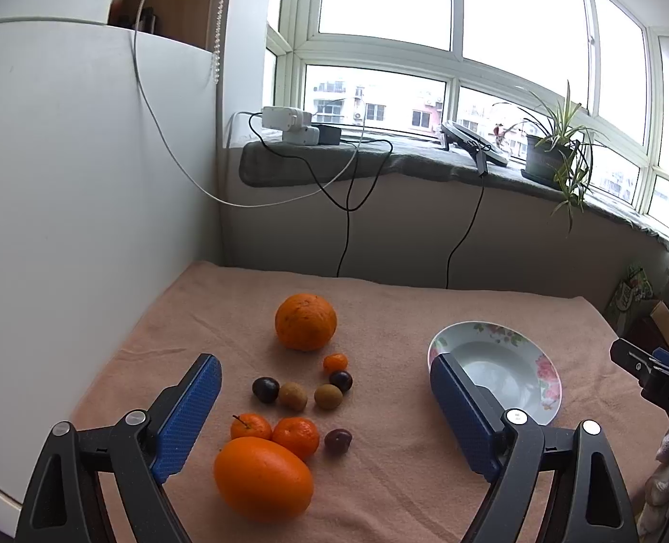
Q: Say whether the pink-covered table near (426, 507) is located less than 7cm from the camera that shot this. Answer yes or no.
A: No.
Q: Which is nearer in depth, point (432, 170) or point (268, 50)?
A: Point (432, 170).
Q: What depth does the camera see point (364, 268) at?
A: Approx. 61.7cm.
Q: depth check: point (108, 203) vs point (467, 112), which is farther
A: Point (467, 112).
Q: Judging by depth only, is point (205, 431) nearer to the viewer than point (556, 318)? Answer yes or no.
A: Yes.
